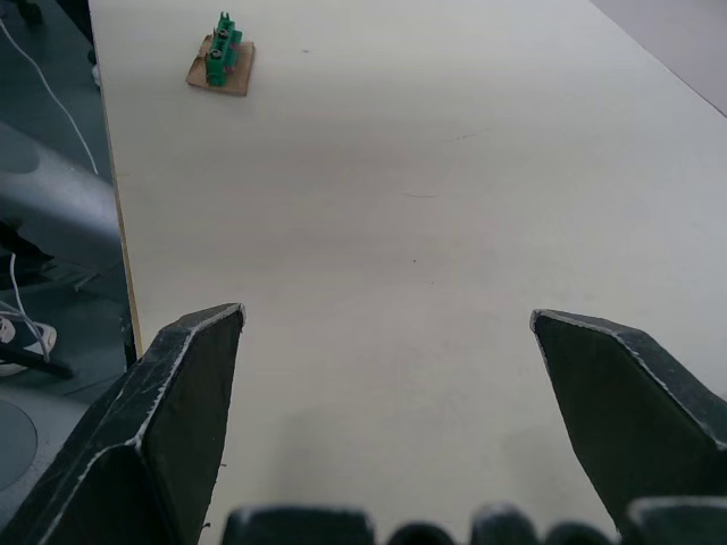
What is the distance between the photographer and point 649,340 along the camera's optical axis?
74mm

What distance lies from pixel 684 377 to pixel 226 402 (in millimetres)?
81

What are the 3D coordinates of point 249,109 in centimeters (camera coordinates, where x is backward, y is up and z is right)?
(-22.4, 8.2, -5.8)

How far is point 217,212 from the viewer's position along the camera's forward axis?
18.2 centimetres

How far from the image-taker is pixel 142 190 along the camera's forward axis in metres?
0.185

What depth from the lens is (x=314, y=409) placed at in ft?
0.433

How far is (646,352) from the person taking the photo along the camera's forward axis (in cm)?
7.1

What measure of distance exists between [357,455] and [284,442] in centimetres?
2.1

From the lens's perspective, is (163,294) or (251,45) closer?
(163,294)

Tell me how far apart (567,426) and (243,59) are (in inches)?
9.55

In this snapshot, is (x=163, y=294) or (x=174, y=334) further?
(x=163, y=294)

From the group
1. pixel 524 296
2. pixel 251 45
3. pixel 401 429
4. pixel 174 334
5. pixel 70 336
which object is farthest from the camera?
pixel 70 336

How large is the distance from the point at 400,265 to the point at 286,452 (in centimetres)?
8.5

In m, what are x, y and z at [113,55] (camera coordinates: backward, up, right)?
(-0.238, 0.117, -0.136)

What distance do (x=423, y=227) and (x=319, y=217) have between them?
44 millimetres

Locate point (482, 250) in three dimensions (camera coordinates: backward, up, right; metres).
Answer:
(-0.186, 0.009, 0.049)

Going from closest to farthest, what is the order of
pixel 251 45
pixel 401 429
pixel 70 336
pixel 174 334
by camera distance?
pixel 174 334 < pixel 401 429 < pixel 251 45 < pixel 70 336

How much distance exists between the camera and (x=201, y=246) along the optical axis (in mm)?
171

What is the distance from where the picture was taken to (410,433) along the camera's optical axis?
0.133 m

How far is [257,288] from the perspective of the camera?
6.37 inches

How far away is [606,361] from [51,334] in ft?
3.407

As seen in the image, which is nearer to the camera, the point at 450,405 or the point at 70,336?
the point at 450,405

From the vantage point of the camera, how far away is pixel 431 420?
136 mm
